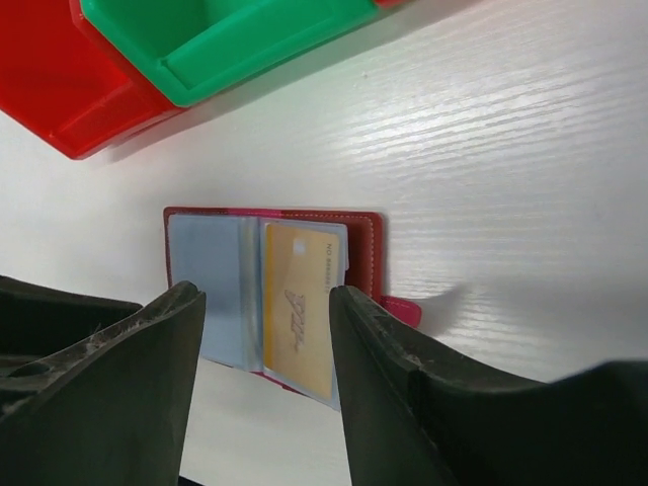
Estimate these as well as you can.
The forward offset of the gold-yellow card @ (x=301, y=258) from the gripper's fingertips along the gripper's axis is 6.0cm.
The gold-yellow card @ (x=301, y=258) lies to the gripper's right.
